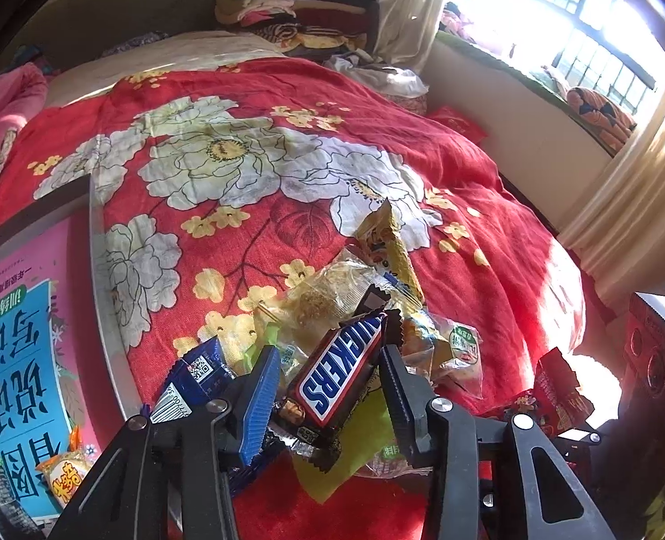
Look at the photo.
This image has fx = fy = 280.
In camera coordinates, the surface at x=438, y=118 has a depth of 50 inches.
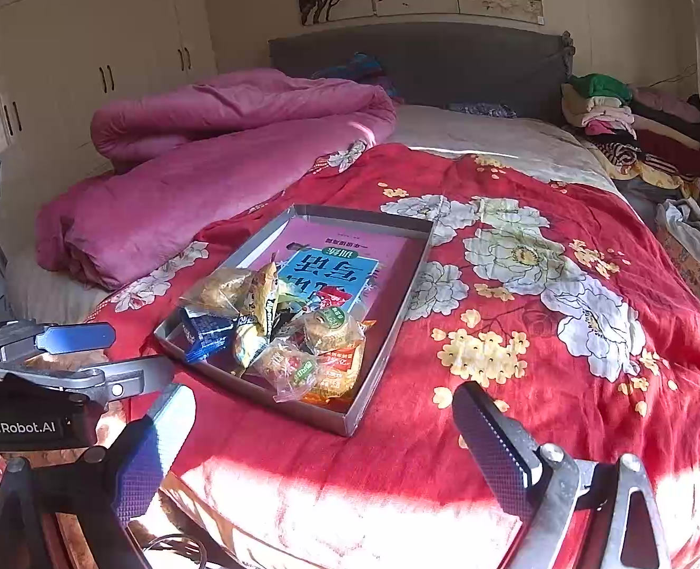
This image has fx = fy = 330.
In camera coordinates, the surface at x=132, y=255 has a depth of 16 inches.
